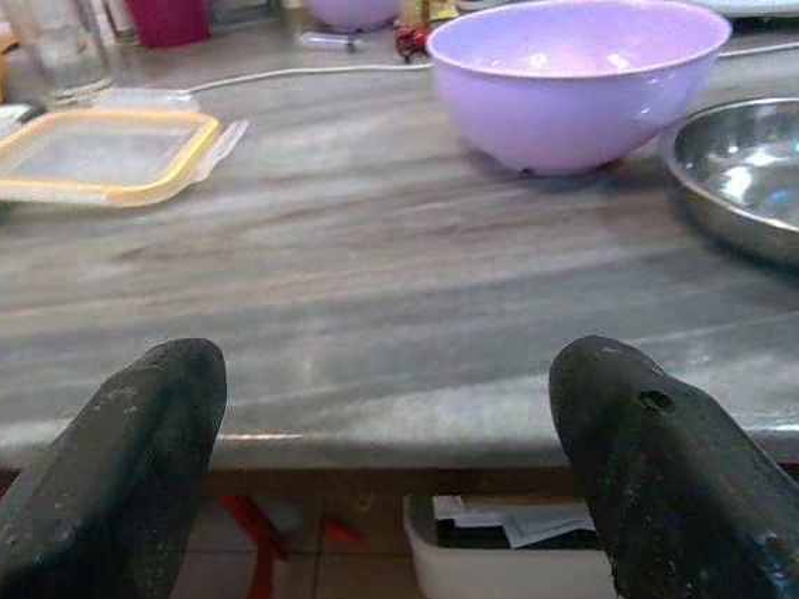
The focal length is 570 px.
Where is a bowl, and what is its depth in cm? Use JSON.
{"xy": [555, 85], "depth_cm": 24.0}
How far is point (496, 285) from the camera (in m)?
0.24
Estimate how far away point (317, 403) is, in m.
0.20
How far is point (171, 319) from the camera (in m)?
0.24
